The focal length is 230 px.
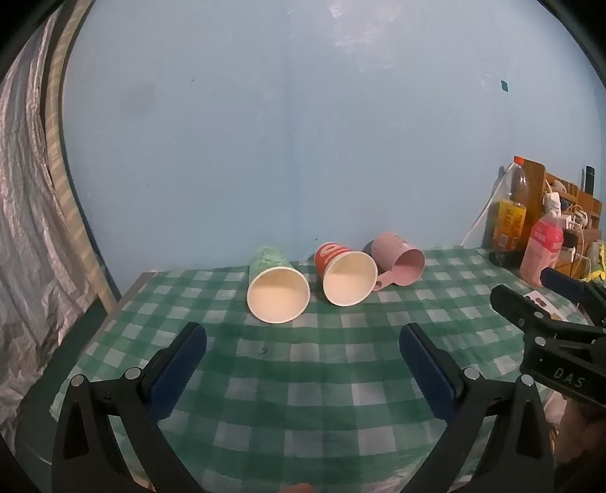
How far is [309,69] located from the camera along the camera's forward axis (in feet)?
1.04

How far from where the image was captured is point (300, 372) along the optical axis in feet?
0.80

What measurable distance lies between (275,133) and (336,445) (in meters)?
0.45

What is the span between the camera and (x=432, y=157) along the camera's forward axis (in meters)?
0.40

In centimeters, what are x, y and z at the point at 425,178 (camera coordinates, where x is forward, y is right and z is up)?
(42.2, 26.2, 16.1)

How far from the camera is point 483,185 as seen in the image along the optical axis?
42.9 centimetres

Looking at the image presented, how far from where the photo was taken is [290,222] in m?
0.45

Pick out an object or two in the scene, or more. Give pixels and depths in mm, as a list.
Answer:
- handle [385, 278]: 376 mm
- red paper cup [346, 274]: 386 mm
- green paper cup [277, 291]: 372 mm
- green checked cloth [303, 380]: 235 mm

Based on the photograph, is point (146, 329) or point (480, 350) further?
point (146, 329)

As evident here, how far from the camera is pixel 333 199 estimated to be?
43.4cm

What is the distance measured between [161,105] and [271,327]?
0.45 metres

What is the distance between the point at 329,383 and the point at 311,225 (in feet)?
0.99

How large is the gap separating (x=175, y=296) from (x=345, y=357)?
12.26 inches

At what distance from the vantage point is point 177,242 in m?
0.45

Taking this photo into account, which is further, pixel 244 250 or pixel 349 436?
pixel 244 250

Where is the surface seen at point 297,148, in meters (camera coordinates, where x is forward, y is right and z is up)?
(0.386, -0.006, 0.189)

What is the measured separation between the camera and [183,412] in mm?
185

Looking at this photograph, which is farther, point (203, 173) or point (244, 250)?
point (244, 250)
